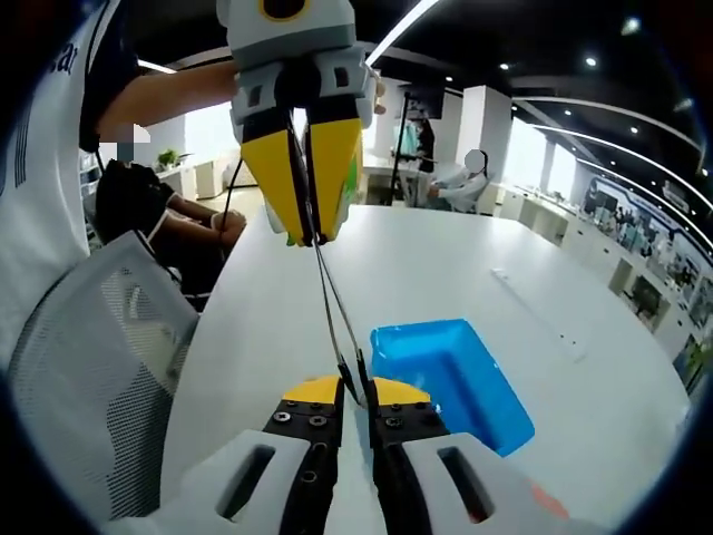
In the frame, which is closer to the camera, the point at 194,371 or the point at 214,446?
the point at 214,446

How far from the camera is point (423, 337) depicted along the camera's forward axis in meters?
0.26

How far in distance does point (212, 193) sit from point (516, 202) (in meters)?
4.69

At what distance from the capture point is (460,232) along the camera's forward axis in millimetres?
693

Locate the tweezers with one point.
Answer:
[329,302]

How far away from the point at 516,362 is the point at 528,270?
0.38 metres

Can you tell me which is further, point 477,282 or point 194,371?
point 477,282

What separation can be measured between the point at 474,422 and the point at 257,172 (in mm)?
279

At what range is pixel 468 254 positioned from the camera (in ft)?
1.81

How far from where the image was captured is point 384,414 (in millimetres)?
76

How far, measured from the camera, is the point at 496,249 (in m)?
0.62

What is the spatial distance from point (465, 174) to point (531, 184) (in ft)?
11.14

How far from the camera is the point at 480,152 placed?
1890 millimetres

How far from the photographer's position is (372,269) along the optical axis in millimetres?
446

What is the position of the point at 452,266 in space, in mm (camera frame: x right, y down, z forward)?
(206, -11, 487)

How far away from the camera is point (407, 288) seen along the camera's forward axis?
1.320 feet

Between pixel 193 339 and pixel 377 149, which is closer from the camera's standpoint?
pixel 193 339

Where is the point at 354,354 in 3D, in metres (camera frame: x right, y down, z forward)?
(-0.004, 0.099, 0.270)
